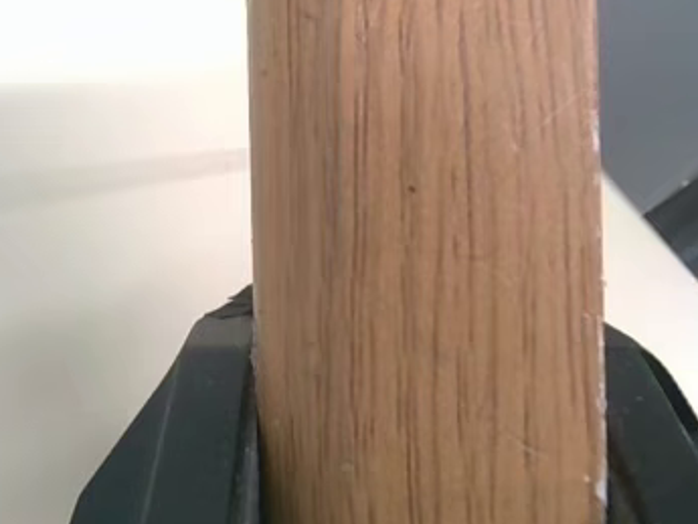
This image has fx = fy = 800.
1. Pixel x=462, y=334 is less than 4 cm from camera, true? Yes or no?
no
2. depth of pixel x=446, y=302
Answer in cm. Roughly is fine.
about 6 cm
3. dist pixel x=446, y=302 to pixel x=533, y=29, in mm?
about 24 mm
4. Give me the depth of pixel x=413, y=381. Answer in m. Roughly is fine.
about 0.06 m
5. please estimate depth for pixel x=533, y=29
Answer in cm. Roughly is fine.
about 7 cm
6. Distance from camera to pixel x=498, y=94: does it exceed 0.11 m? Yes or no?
no
